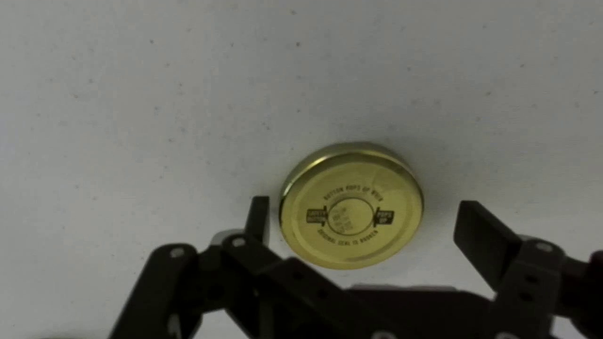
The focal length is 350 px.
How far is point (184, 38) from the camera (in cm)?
12.7
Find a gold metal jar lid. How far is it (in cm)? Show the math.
Location: (352, 197)
Edges: (279, 212), (422, 199)
Span in the image = √((422 - 279)² + (212 - 199)²) = 144 px
Actual span ≈ 6.4 cm
Distance from the camera = focal length · actual span / span in the image = 350 · 6.4 / 144 = 15.6 cm
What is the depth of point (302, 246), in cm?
16.3
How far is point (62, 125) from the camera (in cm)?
14.1
